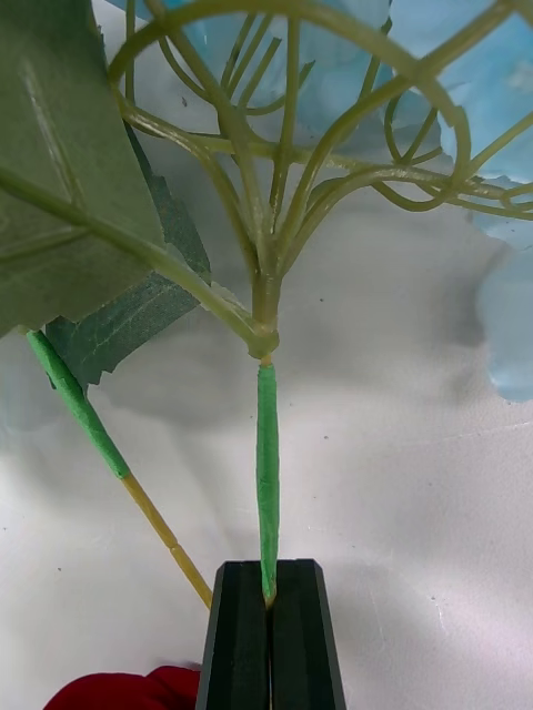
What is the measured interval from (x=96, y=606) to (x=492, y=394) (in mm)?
145

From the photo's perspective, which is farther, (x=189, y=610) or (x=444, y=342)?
(x=189, y=610)

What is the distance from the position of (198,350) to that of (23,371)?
0.231 ft

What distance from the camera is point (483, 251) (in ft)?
0.326

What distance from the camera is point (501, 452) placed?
0.334 ft

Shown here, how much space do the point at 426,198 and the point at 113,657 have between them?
0.175 metres

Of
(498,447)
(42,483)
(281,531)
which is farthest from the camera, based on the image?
(42,483)

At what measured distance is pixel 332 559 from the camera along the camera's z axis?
0.119m

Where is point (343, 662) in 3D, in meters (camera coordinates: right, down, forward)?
(0.023, 0.086, 0.120)

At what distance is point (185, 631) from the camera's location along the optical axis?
0.138 meters

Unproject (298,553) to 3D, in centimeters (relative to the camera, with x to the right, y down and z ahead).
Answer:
(1.0, 5.5, 12.2)

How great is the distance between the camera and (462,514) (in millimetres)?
106

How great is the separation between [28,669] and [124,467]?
12.2cm

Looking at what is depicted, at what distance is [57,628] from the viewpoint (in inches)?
6.24

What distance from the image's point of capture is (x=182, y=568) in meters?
0.134

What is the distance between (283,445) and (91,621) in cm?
10.1

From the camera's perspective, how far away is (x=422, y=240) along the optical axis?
0.104 meters

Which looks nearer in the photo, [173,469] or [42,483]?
[173,469]

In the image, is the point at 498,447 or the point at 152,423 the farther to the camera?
the point at 152,423

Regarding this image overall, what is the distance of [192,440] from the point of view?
13.1 centimetres

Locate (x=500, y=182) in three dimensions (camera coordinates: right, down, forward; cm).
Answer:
(5.3, -3.9, 9.6)

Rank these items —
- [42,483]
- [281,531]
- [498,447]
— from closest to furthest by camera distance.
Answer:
[498,447] → [281,531] → [42,483]

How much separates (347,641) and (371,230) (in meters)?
0.111
